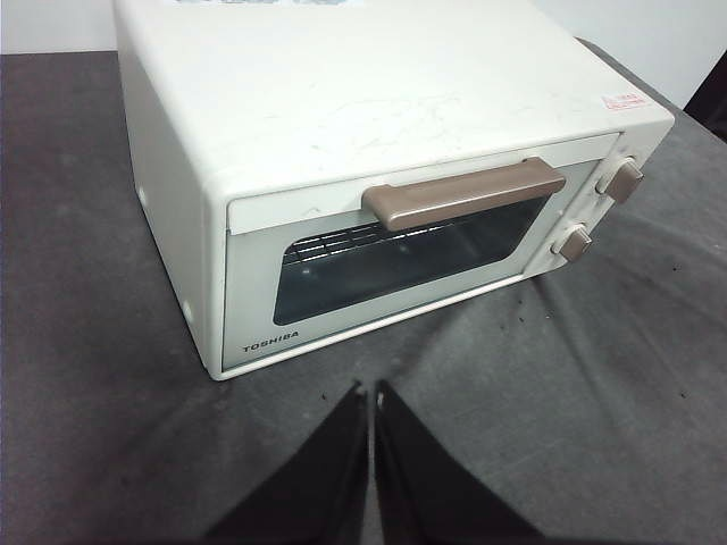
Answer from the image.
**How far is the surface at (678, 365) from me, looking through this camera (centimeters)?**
51.9 centimeters

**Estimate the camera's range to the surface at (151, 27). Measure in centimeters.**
30.8 centimeters

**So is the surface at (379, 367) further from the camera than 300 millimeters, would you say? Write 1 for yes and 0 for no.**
1

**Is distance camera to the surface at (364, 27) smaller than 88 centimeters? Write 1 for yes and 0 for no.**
1

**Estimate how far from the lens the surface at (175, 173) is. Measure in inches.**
11.3 inches

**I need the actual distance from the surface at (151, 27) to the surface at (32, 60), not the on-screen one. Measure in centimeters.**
40.4 centimeters

